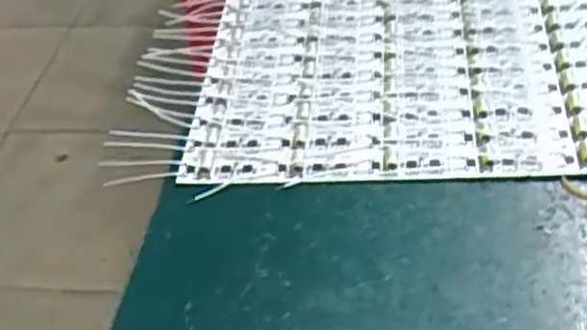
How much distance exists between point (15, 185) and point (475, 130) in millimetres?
1230

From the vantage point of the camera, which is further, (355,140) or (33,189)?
(33,189)

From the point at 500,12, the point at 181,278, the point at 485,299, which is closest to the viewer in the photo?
the point at 485,299

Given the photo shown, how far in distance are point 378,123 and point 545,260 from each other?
106 millimetres

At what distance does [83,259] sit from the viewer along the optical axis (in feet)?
4.05

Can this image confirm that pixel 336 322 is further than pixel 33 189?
No

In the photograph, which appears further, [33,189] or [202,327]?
[33,189]

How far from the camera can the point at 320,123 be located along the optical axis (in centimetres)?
36.2

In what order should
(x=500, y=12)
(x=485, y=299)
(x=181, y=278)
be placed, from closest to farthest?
(x=485, y=299) → (x=181, y=278) → (x=500, y=12)

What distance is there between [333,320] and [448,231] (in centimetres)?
6.7

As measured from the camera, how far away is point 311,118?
0.36 meters

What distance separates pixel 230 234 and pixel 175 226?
0.03 metres

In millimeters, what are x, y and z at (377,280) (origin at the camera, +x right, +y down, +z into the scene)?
(35, 49, 300)

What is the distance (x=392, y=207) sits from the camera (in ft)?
1.06

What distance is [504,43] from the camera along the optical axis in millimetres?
384

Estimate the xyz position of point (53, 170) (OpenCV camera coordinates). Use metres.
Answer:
(-0.460, 0.011, 1.416)

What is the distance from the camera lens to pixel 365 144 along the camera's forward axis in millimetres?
351

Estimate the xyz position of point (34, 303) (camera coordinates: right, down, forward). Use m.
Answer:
(-0.450, 0.242, 1.275)

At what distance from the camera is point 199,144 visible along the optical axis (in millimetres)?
365

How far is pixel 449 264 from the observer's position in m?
0.30

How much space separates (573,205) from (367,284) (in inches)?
3.95

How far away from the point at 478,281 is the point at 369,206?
0.06 m

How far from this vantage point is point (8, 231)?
1.33 m
